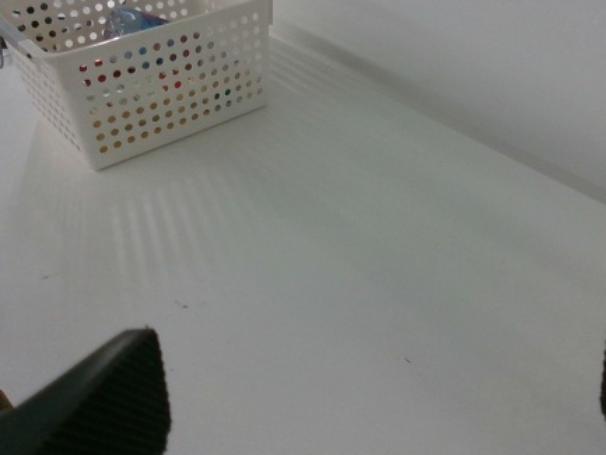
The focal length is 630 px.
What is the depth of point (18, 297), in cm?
52.6
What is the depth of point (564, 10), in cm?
65.7
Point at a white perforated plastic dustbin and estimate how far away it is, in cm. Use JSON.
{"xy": [130, 91], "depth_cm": 65.0}
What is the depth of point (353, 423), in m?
0.445
